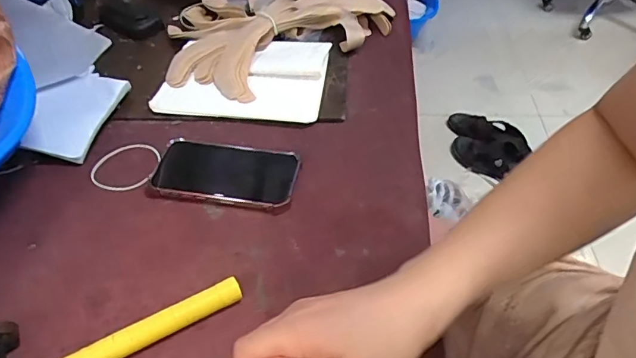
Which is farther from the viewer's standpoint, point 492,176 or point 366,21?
point 492,176

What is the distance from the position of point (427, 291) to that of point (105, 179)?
0.37m

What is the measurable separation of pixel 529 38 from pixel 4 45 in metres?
1.88

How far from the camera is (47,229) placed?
1.499 feet

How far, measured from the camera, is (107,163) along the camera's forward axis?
51.9 centimetres

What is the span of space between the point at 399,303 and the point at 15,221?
401 mm

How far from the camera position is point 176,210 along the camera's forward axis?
0.48 meters

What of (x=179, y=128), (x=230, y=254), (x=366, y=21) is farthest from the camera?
(x=366, y=21)

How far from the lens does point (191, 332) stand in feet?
1.26

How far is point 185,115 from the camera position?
0.56 meters

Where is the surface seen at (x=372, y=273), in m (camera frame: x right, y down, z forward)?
(0.049, 0.084, 0.427)

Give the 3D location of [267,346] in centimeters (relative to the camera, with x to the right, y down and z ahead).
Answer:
(-2.9, 9.5, 27.3)

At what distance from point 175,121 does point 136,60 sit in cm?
15.5

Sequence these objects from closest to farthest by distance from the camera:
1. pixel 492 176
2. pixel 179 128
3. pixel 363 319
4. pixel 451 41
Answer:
pixel 363 319 → pixel 179 128 → pixel 492 176 → pixel 451 41

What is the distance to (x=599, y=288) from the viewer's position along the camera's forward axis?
1.457ft

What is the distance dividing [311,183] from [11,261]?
0.958 feet

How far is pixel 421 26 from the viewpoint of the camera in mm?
1772

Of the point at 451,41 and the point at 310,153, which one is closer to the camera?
the point at 310,153

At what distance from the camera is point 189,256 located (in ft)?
1.44

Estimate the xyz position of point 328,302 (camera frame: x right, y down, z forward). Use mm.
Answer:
(6, 73, 283)

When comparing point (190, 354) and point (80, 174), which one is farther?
point (80, 174)

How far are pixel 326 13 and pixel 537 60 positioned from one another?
4.684 ft

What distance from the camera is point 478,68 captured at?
1755 millimetres
